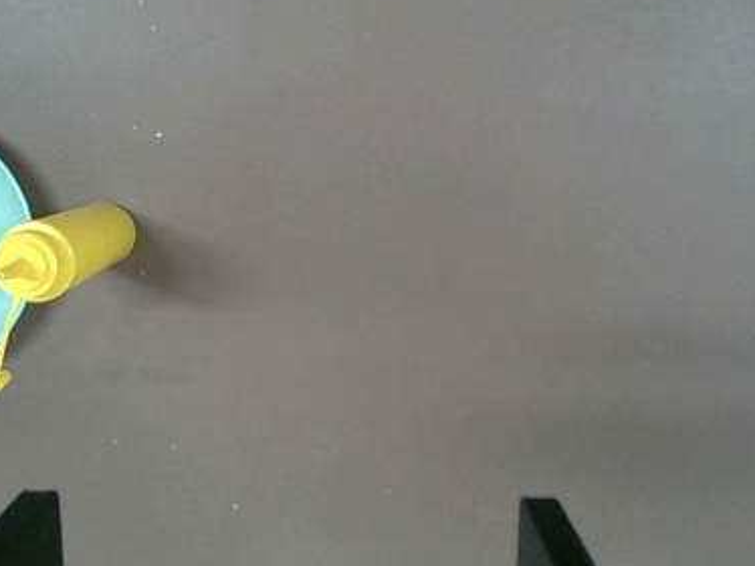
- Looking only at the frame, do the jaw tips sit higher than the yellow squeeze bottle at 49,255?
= no
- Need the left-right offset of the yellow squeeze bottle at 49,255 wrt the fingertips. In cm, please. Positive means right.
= -15.9
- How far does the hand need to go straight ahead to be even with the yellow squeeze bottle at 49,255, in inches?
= 11.4
